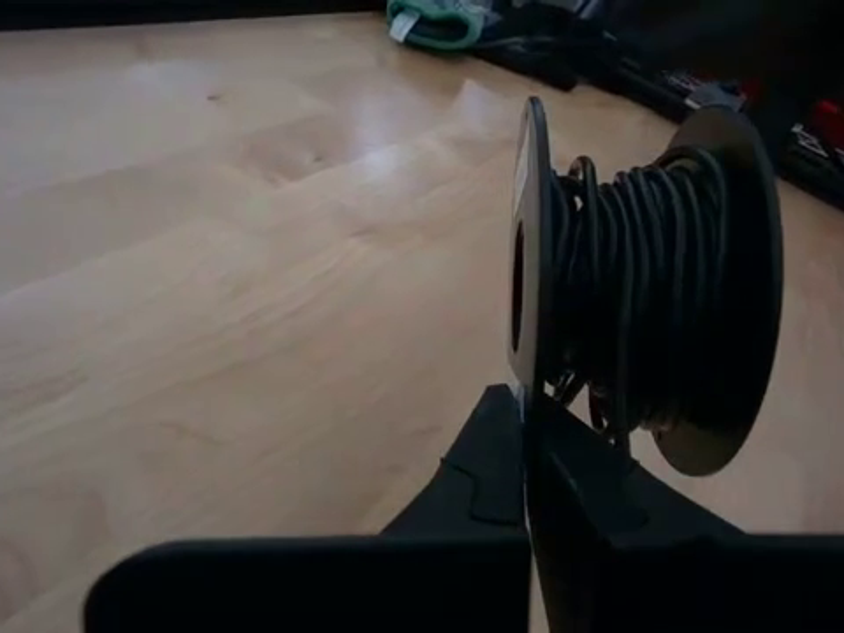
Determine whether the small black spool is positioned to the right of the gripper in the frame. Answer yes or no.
yes
